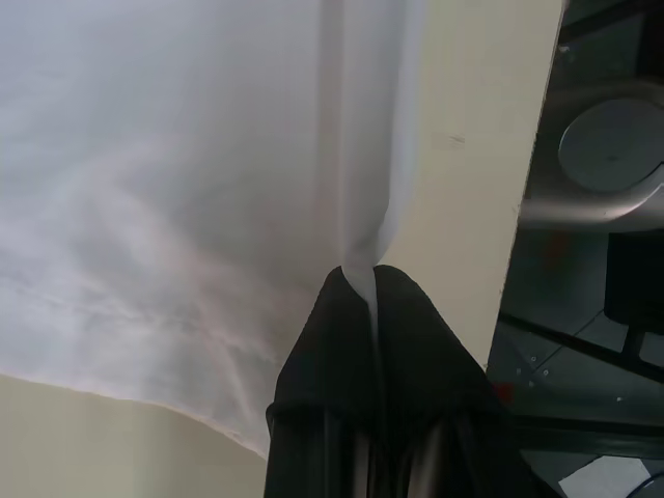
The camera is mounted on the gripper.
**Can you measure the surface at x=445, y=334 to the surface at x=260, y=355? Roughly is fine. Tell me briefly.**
Roughly 57 mm.

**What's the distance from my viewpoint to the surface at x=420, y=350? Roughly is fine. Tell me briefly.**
I'd say 63 mm.

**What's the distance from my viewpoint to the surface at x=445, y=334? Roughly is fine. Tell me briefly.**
Somewhere near 66 mm.

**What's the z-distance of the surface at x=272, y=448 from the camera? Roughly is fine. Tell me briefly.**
Estimated at 57 mm.

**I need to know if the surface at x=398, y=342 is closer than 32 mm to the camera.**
No.

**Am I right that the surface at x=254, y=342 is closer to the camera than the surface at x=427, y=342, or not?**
No.

